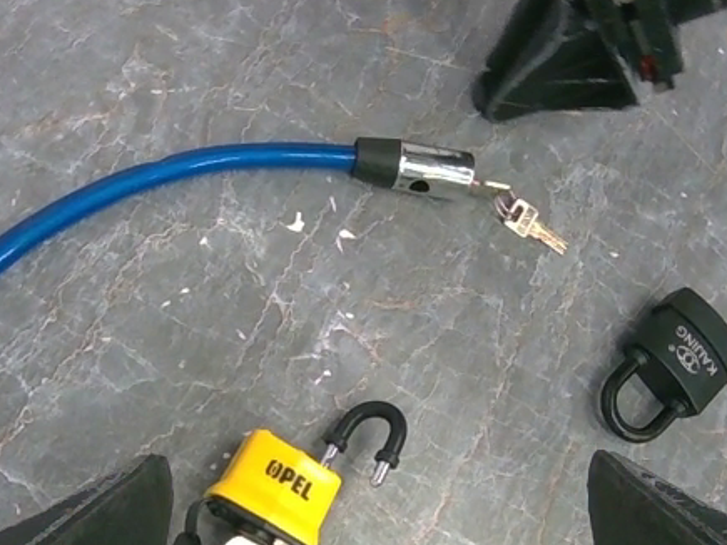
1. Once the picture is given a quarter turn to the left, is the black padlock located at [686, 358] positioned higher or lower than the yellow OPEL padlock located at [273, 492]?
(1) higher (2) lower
1
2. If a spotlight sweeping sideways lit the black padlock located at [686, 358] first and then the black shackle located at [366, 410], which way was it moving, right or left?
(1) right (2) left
2
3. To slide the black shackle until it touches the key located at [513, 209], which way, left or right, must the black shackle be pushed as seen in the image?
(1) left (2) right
2
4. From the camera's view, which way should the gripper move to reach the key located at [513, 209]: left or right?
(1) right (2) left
1
